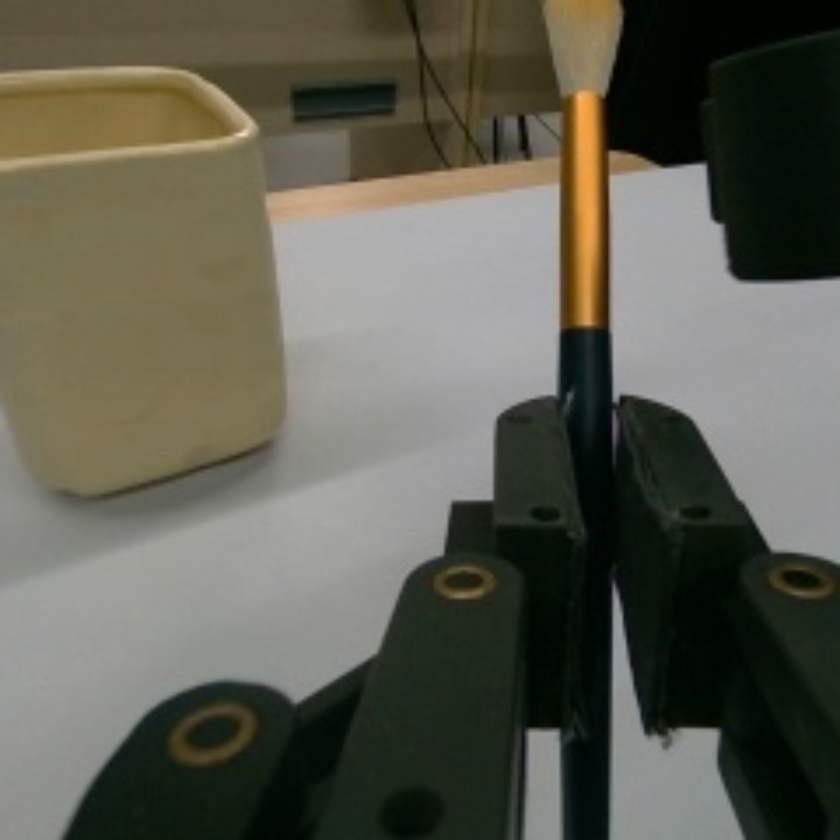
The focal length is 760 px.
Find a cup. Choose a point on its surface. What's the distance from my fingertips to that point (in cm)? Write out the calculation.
Where the fingertips would meet: pixel (580, 463), depth ≈ 11.2 cm
Cup: pixel (85, 166), depth ≈ 17.9 cm
Ahead = object depth − fingertip depth = 17.9 − 11.2 = 6.7 cm
Right of the fingertips ≈ -11.1 cm
Down from the fingertips ≈ -6.7 cm
Straight-line distance = √(ahead² + right² + down²) = √(6.7² + (-11.1)² + (-6.7)²) = 14.6 cm
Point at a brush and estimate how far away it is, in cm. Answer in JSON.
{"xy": [589, 43], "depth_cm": 9.6}
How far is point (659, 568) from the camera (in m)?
0.076
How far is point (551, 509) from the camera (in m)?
0.075
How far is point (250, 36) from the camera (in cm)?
128.2
